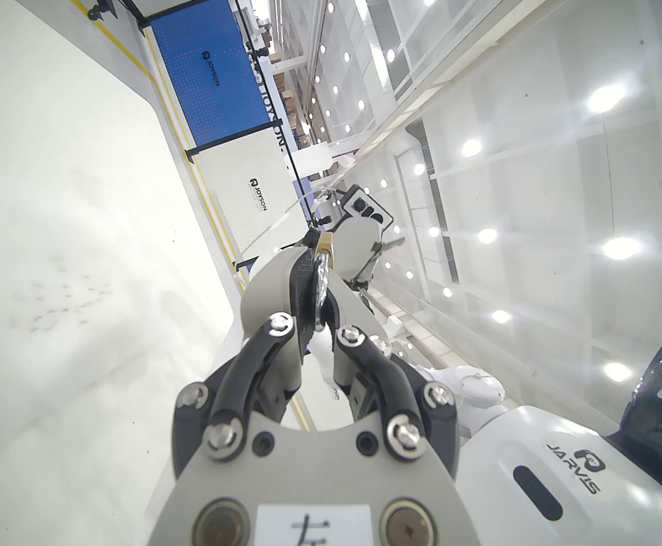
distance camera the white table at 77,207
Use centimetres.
The camera is 27.4 centimetres from the white table at 77,207.
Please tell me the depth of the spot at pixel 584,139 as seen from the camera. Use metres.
The spot at pixel 584,139 sits about 2.927 metres away.
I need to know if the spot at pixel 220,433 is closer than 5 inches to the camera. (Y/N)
Y.
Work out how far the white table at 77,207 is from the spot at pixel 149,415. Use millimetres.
roughly 265 millimetres
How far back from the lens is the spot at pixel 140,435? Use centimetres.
The camera is 27.0 centimetres from the spot at pixel 140,435.
